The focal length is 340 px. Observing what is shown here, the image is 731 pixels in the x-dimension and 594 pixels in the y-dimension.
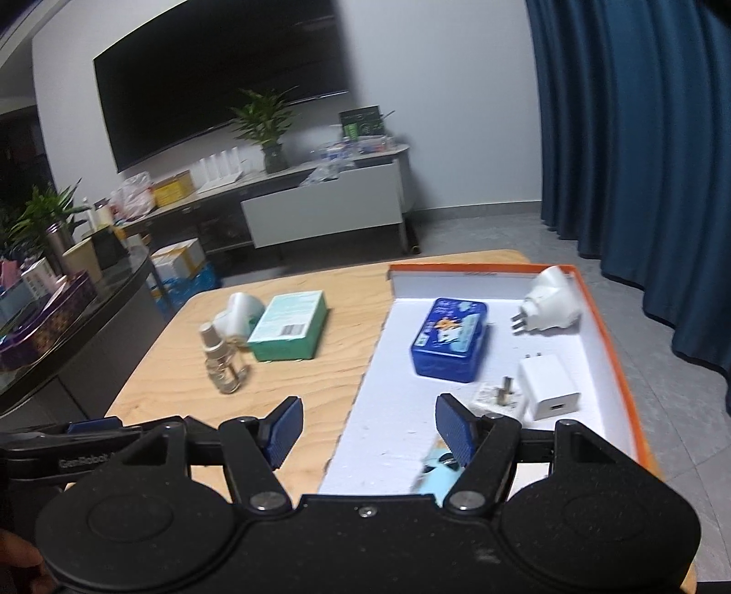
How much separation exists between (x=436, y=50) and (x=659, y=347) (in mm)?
1502

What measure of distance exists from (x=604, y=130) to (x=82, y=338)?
1.621 meters

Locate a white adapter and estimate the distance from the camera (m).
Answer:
(551,306), 0.306 m

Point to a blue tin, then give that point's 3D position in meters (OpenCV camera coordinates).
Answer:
(450, 341), at (0.072, 0.017, 0.298)

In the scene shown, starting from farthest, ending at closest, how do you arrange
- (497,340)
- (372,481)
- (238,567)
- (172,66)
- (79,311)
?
(172,66) → (79,311) → (497,340) → (372,481) → (238,567)

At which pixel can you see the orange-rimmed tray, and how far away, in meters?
(608, 350), 0.235 meters

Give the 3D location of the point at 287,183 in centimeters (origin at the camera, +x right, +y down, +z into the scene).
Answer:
(-33.3, -55.8, 127.6)

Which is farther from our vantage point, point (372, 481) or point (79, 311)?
point (79, 311)

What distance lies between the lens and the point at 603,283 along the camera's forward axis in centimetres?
104.2

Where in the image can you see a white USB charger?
(546, 391)

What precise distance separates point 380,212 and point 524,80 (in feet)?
3.393

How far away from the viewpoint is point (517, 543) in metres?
0.042

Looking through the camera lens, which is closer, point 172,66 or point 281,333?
point 281,333

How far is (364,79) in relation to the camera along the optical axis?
1304 millimetres

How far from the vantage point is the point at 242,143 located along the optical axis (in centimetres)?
145.5

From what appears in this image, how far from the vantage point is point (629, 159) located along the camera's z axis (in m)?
0.774

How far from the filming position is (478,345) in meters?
0.297

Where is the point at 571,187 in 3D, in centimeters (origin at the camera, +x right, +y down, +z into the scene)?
(86.6, -57.5, 119.5)

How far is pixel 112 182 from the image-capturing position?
4.984 feet

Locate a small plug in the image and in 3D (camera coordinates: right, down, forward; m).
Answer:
(496,395), at (0.087, 0.051, 0.221)

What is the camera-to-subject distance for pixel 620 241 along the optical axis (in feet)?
3.106

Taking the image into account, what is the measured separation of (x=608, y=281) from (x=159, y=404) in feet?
4.457
